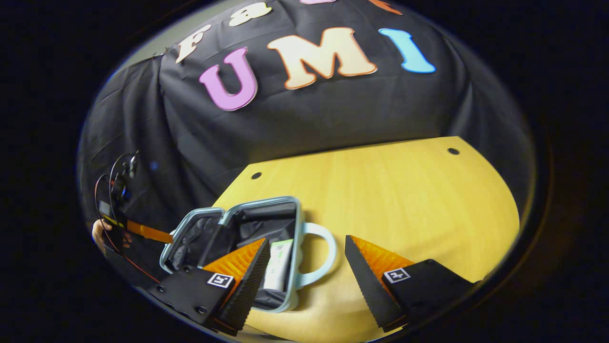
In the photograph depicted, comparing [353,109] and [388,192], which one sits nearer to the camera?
[388,192]

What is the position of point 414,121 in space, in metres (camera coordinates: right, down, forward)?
(0.462, -0.244, 0.491)

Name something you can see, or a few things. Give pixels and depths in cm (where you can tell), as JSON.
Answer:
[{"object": "white tube", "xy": [278, 264]}, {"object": "suitcase", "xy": [295, 228]}, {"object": "wooden table", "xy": [404, 190], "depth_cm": 35.3}]

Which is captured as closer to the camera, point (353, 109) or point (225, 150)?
point (353, 109)

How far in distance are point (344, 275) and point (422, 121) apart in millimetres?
689

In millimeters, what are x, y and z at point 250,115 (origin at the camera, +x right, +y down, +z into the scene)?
(-236, -283, 604)

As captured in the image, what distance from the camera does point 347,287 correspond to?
19.4 cm

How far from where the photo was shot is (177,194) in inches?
27.42

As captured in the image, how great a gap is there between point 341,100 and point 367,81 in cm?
14.5

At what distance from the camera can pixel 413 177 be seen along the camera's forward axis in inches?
15.00

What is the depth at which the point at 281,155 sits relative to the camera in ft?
2.355

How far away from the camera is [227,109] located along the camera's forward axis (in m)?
0.592

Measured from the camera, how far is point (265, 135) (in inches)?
26.02

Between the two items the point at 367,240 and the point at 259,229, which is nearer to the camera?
the point at 367,240

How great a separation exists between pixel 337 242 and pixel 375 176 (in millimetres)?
265

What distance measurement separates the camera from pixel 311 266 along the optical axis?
262mm

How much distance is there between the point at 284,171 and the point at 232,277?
1.893 ft

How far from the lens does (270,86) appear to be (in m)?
0.516
